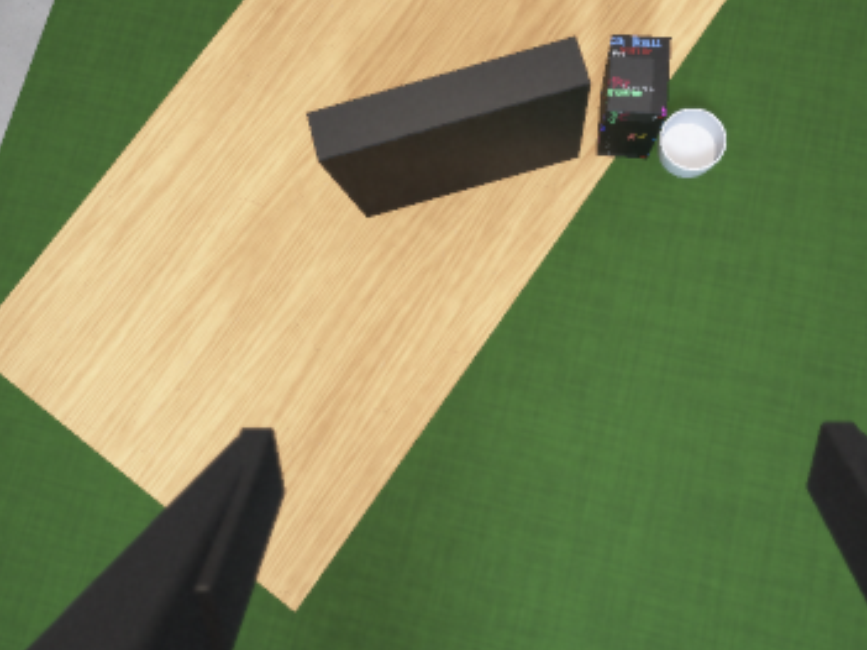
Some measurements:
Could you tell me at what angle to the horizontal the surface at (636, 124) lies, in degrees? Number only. 89
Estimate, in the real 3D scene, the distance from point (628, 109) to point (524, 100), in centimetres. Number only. 7.6
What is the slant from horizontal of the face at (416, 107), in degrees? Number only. 0
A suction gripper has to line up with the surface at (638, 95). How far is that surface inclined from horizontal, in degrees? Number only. 0
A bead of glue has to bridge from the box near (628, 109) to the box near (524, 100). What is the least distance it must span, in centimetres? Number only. 1.2
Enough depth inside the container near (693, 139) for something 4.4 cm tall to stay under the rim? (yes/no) no
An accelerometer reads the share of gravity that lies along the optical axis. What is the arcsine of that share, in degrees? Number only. 80
